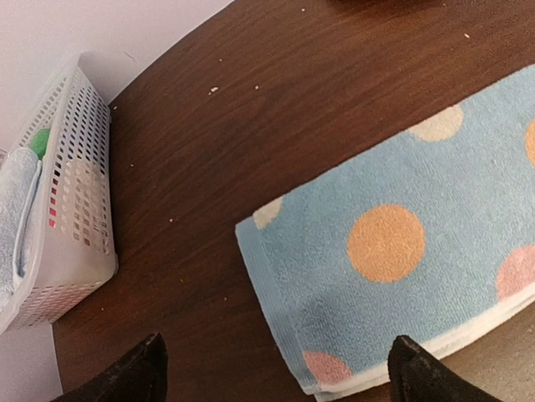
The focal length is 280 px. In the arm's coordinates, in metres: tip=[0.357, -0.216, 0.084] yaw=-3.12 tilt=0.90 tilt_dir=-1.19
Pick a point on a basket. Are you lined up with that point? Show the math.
Basket: pixel (73, 259)
Going straight down, the gripper lands at: (320, 343)
Gap right in the picture ≈ -0.186 m
Gap up in the picture ≈ 0.047 m
Picture right, in the arm's axes = (cos(yaw), sin(yaw)) = (cos(-3.12), sin(-3.12)) = (-1.000, -0.022)
Picture up, in the arm's axes = (-sin(yaw), cos(yaw)) = (0.022, -1.000)
Move = gap right · picture right + gap up · picture up = -0.186 · (-1.000, -0.022) + 0.047 · (0.022, -1.000) = (0.187, -0.043) m
Target = tip + move = (0.357, -0.216) + (0.187, -0.043) = (0.544, -0.259) m
Distance to move = √(0.187² + (-0.043)²) = 0.192 m
Lined up (within 0.02 m)? 0.192 ≥ 0.02, so no
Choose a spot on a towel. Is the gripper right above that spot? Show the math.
Towel: pixel (410, 240)
Going straight down, the gripper lands at: (320, 343)
Gap right in the picture ≈ 0.054 m
Gap up in the picture ≈ 0.053 m
Picture right, in the arm's axes = (cos(yaw), sin(yaw)) = (cos(-3.12), sin(-3.12)) = (-1.000, -0.022)
Picture up, in the arm's axes = (-sin(yaw), cos(yaw)) = (0.022, -1.000)
Move = gap right · picture right + gap up · picture up = 0.054 · (-1.000, -0.022) + 0.053 · (0.022, -1.000) = (-0.053, -0.054) m
Target = tip + move = (0.357, -0.216) + (-0.053, -0.054) = (0.304, -0.270) m
Distance to move = √((-0.053)² + (-0.054)²) = 0.076 m
Lined up (within 0.02 m)? 0.076 ≥ 0.02, so no
